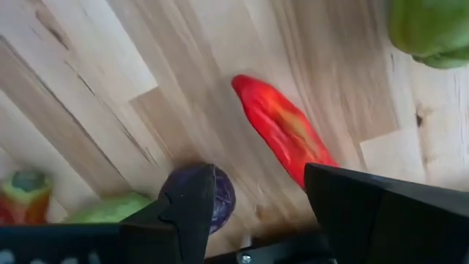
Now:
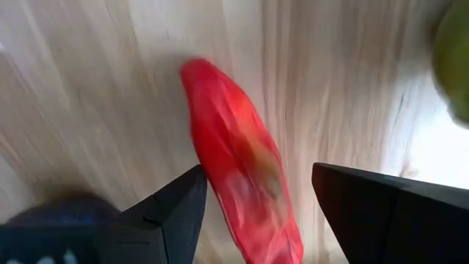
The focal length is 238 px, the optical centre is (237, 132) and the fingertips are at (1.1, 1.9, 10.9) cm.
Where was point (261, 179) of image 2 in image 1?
[292, 130]
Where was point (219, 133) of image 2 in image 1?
[261, 111]
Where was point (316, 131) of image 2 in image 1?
[336, 93]
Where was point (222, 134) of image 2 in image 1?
[262, 111]
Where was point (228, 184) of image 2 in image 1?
[273, 136]
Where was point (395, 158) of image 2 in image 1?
[405, 101]
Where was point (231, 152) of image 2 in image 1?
[270, 119]
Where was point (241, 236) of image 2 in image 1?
[293, 170]
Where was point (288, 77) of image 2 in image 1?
[306, 66]
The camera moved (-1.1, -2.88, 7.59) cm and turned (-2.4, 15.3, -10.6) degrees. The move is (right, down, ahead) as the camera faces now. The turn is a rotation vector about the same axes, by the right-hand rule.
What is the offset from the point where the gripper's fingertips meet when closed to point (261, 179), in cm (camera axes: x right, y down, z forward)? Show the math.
In image 1: (292, 130)
Lens distortion: small
Without the rotation = (292, 130) rotated by (2.4, -15.3, 10.6) degrees = (228, 124)
Disparity in y = 124 − 179 = -55 px
Pixels from centre = 124 − 132 = -8 px
Depth = (focal length × move down − pixels from centre × move ahead) / disparity = (238 × (-2.88) − (-8) × 7.59) / (-55) = (-685.44 − (-60.72)) / (-55) = -624.72 / (-55) = 11.4 cm
Right of the camera = (x − centre x) × depth / focal length = (261 − 237) × 11.4 / 238 = 1.1 cm
Down from the camera = (y − centre y) × depth / focal length = (179 − 132) × 11.4 / 238 = 2.3 cm
From the fingertips = (right, down, depth) − fingertips = (1.1, 2.3, 11.4) − (1.1, 1.9, 10.9) = (0.0, 0.4, 0.5) cm
Is that point where the fingertips would close? yes
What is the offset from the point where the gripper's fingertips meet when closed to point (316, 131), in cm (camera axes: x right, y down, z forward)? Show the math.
In image 1: (336, 93)
Lens distortion: small
Without the rotation = (336, 93) rotated by (2.4, -15.3, 10.6) degrees = (274, 98)
Disparity in x = 274 − 316 = -42 px
Pixels from centre = 274 − 237 = 37 px
Depth = (focal length × move right − pixels from centre × move ahead) / disparity = (238 × (-1.1) − 37 × 7.59) / (-42) = (-261.8 − 280.83) / (-42) = -542.63 / (-42) = 12.9 cm
Right of the camera = (x − centre x) × depth / focal length = (316 − 237) × 12.9 / 238 = 4.3 cm
Down from the camera = (y − centre y) × depth / focal length = (131 − 132) × 12.9 / 238 = -0.1 cm
From the fingertips = (right, down, depth) − fingertips = (4.3, -0.1, 12.9) − (1.1, 1.9, 10.9) = (3.2, -2.0, 2.0) cm
Is that point where the fingertips would close? no
